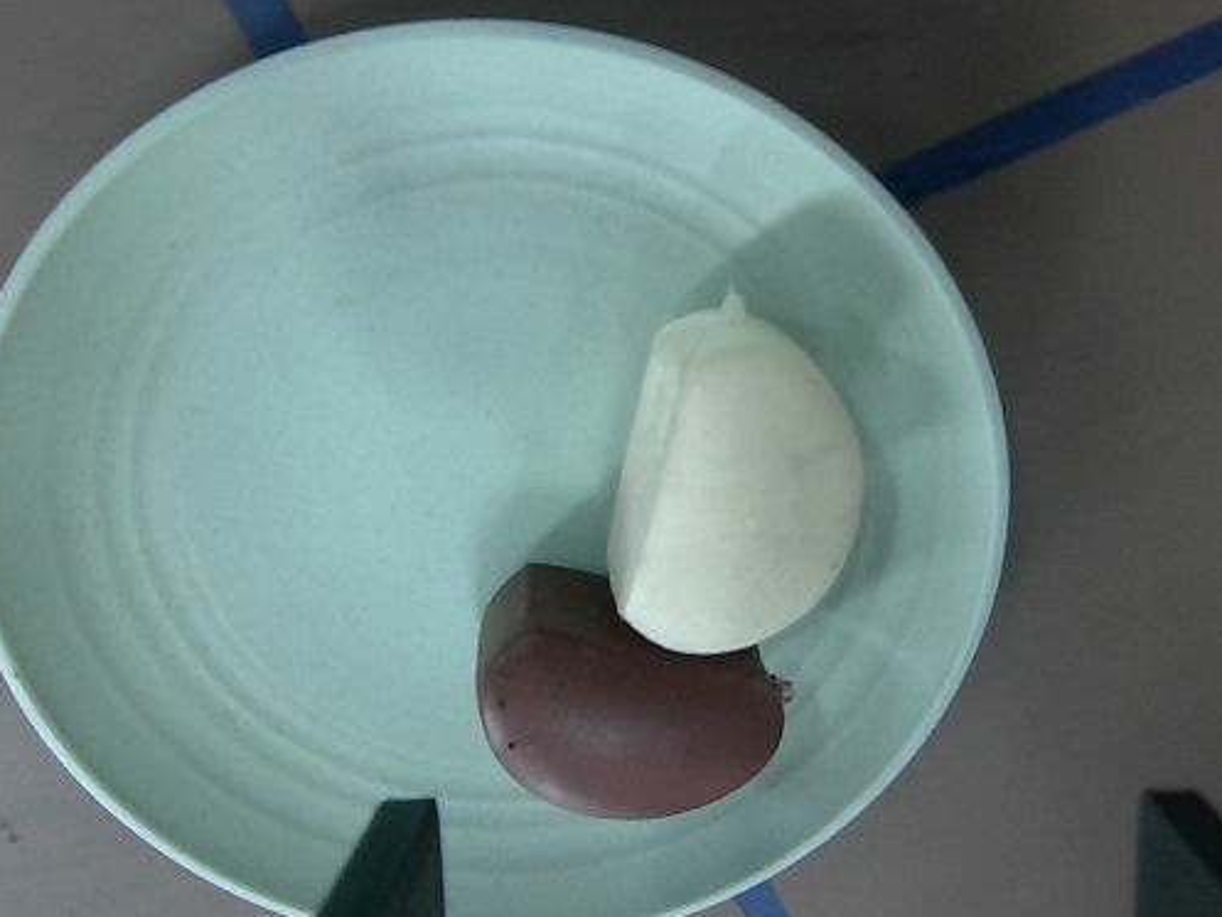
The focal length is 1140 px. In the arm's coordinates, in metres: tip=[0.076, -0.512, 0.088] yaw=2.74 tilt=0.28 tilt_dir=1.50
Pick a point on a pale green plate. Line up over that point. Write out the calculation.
Pale green plate: pixel (306, 374)
Spot straight below the gripper: (729, 609)
Offset right in the image ~ -0.081 m
Offset up in the image ~ 0.037 m
Image right, in the arm's axes = (cos(yaw), sin(yaw)) = (cos(2.74), sin(2.74)) = (-0.920, 0.391)
Image up, in the arm's axes = (-sin(yaw), cos(yaw)) = (-0.391, -0.920)
Move = offset right * image right + offset up * image up = -0.081 * (-0.920, 0.391) + 0.037 * (-0.391, -0.920) = (0.060, -0.066) m
Goal = tip + move = (0.076, -0.512) + (0.060, -0.066) = (0.136, -0.578) m
Length of the move = sqrt(0.060**2 + (-0.066)**2) = 0.089 m
Lined up to begin with (within 0.02 m)? 0.089 >= 0.02, so no
